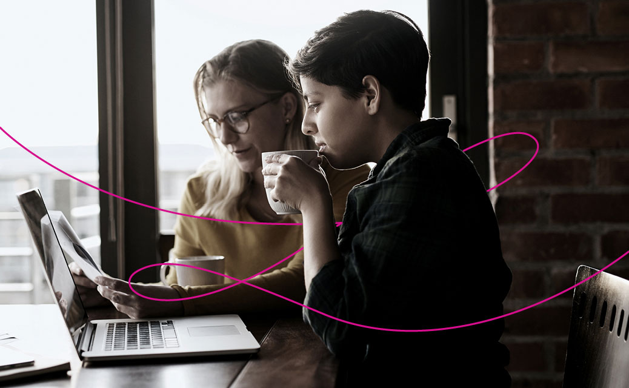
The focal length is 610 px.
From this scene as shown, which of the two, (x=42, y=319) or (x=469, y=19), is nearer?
(x=42, y=319)

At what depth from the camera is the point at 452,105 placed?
5.78 feet

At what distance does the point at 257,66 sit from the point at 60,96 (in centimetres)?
62

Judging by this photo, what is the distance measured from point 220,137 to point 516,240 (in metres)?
0.80

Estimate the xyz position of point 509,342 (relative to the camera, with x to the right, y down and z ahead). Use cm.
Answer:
(51, 39, 161)

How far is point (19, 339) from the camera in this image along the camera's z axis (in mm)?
933

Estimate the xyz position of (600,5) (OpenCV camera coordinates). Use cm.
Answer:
(72, -47, 153)

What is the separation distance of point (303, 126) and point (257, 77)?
0.52 meters

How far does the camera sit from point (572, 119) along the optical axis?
1.55 metres

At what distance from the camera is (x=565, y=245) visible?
5.14 feet

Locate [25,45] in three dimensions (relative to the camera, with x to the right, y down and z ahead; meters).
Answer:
(-0.76, -0.39, 1.61)

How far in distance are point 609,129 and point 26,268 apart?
2.99 metres

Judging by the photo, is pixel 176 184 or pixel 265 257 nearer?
pixel 265 257

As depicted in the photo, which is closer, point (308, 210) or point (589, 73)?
point (308, 210)

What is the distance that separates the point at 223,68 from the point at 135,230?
64 cm

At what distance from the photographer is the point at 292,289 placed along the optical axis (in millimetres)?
1179

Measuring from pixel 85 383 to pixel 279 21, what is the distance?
54.0 inches

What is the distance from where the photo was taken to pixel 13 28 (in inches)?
61.6

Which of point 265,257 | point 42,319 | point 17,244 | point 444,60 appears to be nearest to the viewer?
point 42,319

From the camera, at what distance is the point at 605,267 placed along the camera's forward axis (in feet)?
5.09

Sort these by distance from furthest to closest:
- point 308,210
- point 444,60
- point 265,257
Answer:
point 444,60
point 265,257
point 308,210

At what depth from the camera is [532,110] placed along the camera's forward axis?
157 centimetres

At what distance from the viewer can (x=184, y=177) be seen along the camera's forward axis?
2.01 meters
